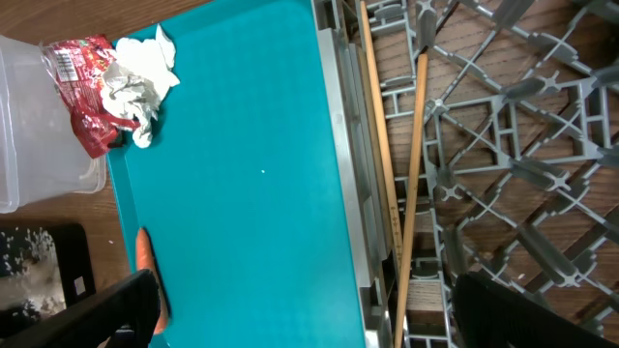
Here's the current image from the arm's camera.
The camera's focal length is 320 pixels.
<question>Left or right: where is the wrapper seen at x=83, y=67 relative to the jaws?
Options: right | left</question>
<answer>left</answer>
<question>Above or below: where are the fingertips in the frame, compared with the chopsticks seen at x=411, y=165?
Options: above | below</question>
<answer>below</answer>
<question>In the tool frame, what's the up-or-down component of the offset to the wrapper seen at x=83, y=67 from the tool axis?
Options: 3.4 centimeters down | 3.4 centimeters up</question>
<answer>3.4 centimeters up</answer>
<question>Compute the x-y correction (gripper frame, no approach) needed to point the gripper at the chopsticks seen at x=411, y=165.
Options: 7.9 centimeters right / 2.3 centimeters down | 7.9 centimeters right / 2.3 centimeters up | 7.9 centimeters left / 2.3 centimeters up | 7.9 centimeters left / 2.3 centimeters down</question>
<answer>7.9 centimeters right / 2.3 centimeters down</answer>
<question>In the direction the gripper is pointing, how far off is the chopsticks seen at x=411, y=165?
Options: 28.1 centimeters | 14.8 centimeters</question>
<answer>14.8 centimeters</answer>
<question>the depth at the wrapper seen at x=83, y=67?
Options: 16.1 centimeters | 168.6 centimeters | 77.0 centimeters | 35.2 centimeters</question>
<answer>35.2 centimeters</answer>
